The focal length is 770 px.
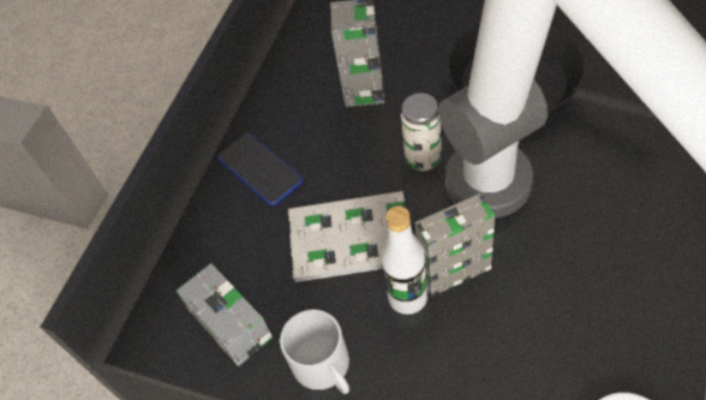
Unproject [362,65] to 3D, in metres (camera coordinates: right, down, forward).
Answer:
(0.015, -0.231, 1.320)

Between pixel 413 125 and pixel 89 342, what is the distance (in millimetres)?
600

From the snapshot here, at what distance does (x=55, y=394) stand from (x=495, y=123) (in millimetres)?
1473

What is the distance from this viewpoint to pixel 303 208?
4.197 feet

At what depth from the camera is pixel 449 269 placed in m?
1.132

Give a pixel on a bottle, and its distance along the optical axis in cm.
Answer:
(404,264), 104.5 cm

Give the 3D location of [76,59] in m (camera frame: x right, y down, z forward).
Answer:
(-0.964, -0.489, 2.687)

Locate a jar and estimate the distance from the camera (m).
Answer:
(422, 131), 1.215 m

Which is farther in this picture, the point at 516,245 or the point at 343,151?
the point at 343,151

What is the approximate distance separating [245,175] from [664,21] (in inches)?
30.48

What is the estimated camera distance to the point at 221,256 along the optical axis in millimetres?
1261

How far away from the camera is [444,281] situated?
1157 millimetres

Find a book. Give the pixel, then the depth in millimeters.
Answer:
[340, 236], 1241 millimeters

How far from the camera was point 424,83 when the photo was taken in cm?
141.9

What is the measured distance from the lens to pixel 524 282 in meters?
1.171

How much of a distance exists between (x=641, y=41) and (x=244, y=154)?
2.540 ft

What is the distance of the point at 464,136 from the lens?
3.648 feet

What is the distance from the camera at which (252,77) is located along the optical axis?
1514 mm
